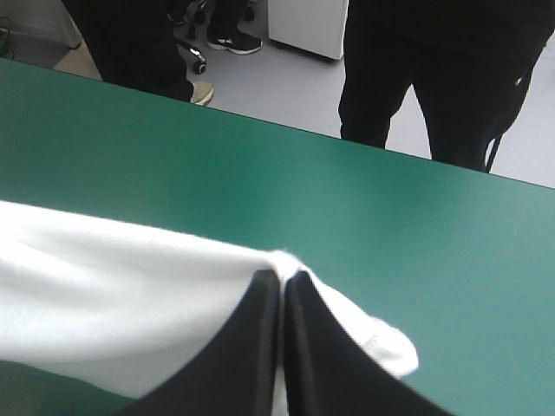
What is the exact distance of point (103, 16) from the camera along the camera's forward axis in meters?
1.377

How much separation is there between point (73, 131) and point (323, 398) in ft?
2.461

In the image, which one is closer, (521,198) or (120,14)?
(521,198)

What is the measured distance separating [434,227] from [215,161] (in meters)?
0.338

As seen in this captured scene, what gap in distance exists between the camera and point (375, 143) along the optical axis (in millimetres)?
1213

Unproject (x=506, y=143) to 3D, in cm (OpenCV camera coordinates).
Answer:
(87.1, -16.9, 163.7)

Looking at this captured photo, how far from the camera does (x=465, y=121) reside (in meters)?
0.922

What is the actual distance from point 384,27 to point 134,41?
945 millimetres

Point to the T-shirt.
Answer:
[122, 295]

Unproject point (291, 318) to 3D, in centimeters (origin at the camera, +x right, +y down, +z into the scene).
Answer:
(0.3, 2.8, 9.3)

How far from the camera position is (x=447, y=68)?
842mm

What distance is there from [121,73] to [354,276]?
1.331m

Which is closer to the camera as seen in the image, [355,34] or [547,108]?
[355,34]

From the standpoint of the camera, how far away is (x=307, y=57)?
197.7cm

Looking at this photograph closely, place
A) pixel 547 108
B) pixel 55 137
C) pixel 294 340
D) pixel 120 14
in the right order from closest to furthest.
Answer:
1. pixel 294 340
2. pixel 55 137
3. pixel 120 14
4. pixel 547 108

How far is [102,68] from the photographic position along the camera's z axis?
159.3 centimetres

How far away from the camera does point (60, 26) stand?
2017mm

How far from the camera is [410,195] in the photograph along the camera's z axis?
628 millimetres
